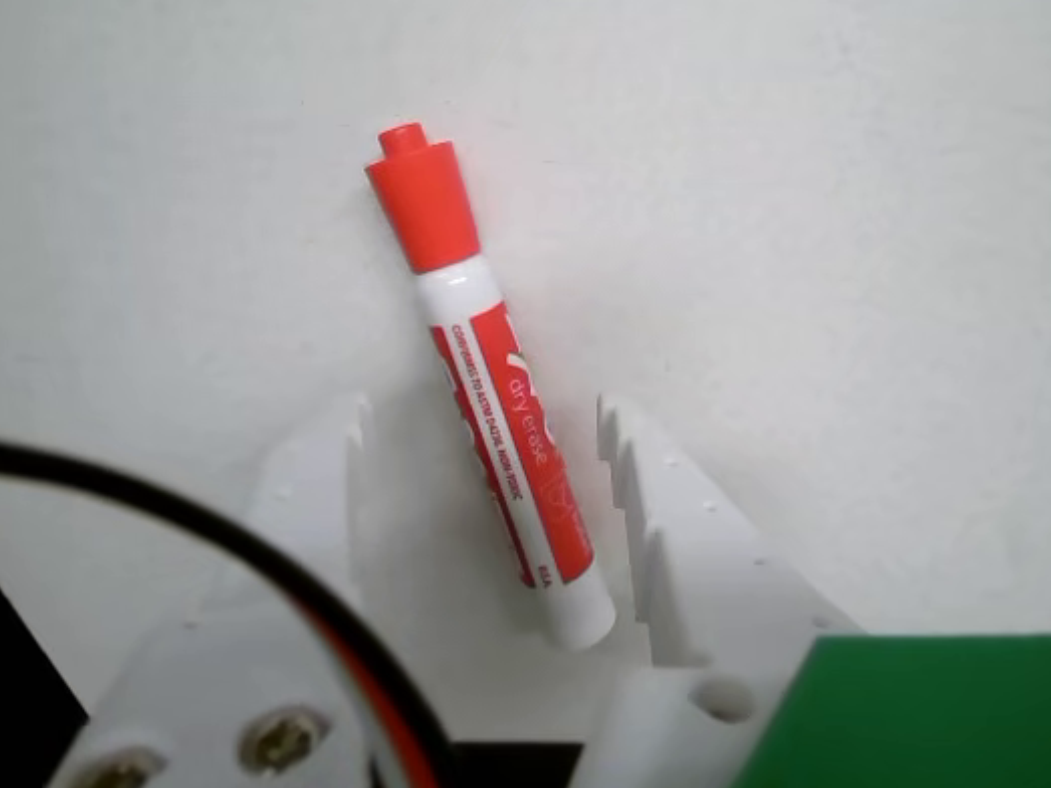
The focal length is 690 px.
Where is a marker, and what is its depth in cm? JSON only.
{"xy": [418, 185], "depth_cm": 13.8}
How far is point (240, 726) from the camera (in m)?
0.06
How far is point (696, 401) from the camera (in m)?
0.16
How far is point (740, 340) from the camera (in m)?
0.15
